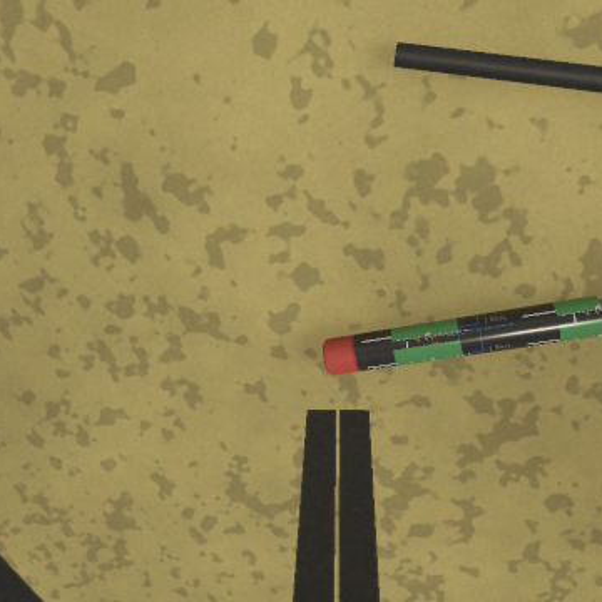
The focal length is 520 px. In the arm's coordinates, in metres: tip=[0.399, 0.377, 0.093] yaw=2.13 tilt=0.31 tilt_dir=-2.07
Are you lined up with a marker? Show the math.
Marker: at (487, 333)
Where the gripper would land: (371, 311)
Offset right in the image ≈ 0.039 m
Offset up in the image ≈ -0.001 m
Image right, in the arm's axes = (cos(yaw), sin(yaw)) = (cos(2.13), sin(2.13)) = (-0.531, 0.848)
Image up, in the arm's axes = (-sin(yaw), cos(yaw)) = (-0.848, -0.531)
Move = offset right × image right + offset up × image up = 0.039 × (-0.531, 0.848) + (-0.001) × (-0.848, -0.531) = (-0.020, 0.034) m
New position = tip + move = (0.399, 0.377) + (-0.020, 0.034) = (0.379, 0.411) m
Length of the move = √((-0.020)² + 0.034²) = 0.039 m
Lined up (within 0.02 m)? 0.039 ≥ 0.02, so no
